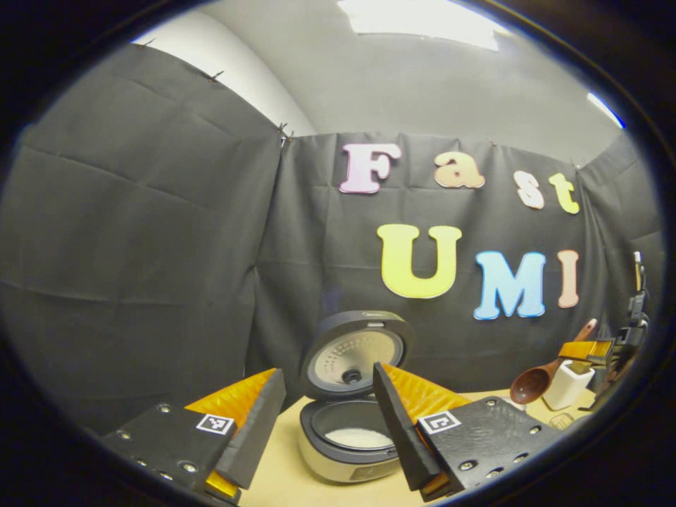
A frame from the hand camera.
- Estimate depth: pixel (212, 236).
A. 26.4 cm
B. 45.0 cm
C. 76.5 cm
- C
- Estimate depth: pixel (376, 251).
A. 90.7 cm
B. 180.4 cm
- A
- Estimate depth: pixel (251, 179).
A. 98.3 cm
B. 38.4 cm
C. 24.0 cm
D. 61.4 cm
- A
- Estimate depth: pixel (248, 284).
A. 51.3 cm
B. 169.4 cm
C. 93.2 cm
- C
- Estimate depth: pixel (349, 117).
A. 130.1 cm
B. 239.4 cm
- B
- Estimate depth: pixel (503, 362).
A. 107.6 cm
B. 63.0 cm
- B
